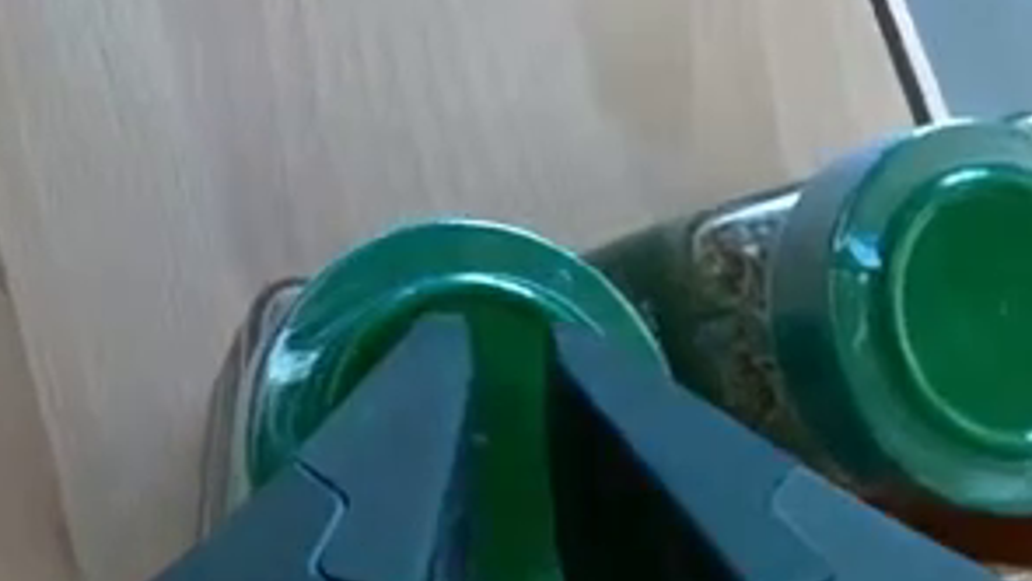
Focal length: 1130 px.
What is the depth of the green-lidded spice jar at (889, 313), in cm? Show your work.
Physical size ≈ 3.9 cm
Edge pixels: (836, 167), (960, 506)
Size in the image = √((960 − 836)² + (506 − 167)²) = 361 px
Depth = focal length × physical size ÷ size in the image = 1130 × 3.9 ÷ 361 = 12.2 cm
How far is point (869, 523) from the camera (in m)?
0.066
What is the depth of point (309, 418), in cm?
10.7
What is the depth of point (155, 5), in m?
0.221
